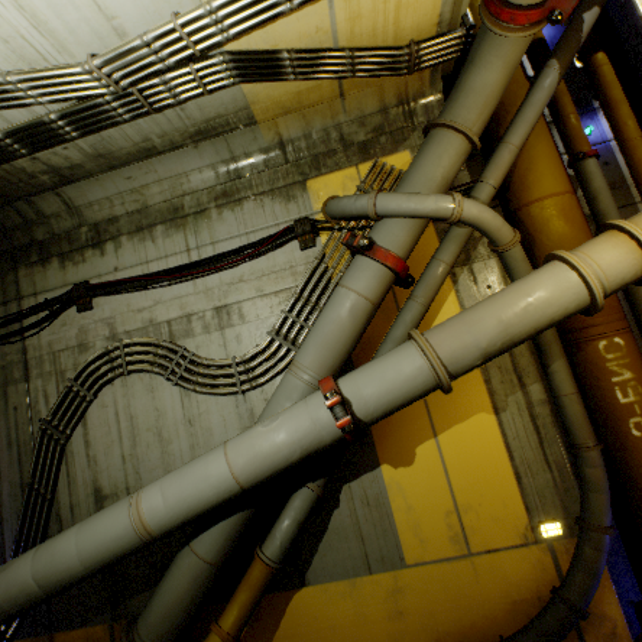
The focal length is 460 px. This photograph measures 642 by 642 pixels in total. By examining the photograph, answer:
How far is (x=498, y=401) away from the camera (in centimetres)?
517

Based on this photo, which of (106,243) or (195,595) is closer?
(195,595)

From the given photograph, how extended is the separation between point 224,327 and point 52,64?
10.4 ft

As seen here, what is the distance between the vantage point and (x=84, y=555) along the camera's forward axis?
4213 mm

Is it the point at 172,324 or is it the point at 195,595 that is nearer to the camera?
the point at 195,595

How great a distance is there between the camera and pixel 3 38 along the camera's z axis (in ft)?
11.1

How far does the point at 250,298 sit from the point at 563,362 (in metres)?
3.44

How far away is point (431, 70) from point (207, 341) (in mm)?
4155

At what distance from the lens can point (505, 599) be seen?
4.94 meters

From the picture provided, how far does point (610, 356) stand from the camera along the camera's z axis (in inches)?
191

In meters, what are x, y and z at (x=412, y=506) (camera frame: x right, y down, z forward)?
(0.95, 1.95, 5.13)

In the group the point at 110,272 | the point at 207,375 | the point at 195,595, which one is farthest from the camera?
the point at 110,272

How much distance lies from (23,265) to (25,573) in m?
3.80

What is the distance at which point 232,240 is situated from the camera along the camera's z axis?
18.8ft

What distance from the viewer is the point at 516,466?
5.07 metres

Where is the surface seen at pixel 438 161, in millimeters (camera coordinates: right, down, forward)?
(1204, -1672, 4797)

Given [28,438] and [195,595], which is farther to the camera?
[28,438]

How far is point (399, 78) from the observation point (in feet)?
17.4

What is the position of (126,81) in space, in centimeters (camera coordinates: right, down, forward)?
(-181, -222, 402)

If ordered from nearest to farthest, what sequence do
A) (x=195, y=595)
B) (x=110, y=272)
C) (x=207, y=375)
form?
(x=195, y=595), (x=207, y=375), (x=110, y=272)

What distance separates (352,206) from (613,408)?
10.7ft

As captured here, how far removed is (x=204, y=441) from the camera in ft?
17.9

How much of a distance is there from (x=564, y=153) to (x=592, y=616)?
5029 millimetres
